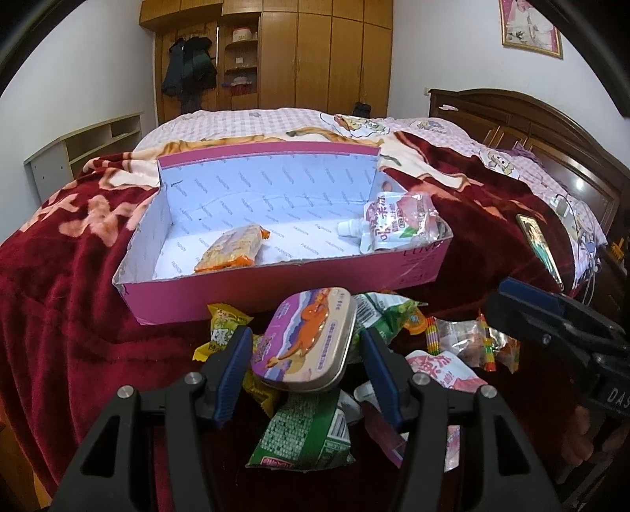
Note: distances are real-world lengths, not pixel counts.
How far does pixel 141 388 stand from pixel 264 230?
176 mm

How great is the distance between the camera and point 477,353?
0.139 meters

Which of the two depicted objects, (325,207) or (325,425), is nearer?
(325,425)

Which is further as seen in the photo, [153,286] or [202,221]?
[202,221]

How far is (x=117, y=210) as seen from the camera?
0.285m

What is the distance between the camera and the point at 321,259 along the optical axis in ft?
0.506

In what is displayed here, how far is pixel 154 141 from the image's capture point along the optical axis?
75.0 cm

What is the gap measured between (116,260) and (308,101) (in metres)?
2.887

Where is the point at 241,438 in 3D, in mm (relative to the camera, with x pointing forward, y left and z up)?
(107, 35, -94)

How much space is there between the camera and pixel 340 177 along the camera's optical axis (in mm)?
294

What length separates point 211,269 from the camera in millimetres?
154

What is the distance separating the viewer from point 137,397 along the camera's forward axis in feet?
0.195

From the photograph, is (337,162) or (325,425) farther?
(337,162)

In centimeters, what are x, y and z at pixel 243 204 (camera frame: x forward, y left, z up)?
(28.9, 7.7, 8.2)

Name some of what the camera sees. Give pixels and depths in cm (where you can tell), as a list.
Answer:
- low shelf (87, 146)
- orange cracker pack (232, 248): 16.9 cm
- wooden wardrobe (315, 55)
- phone (540, 244)
- orange dinosaur (307, 341): 10.9 cm
- pink jelly pouch (398, 221): 21.5 cm

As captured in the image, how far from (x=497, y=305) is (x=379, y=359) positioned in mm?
67

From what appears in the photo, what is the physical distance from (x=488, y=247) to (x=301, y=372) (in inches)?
10.32

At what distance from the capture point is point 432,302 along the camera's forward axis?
0.196 meters
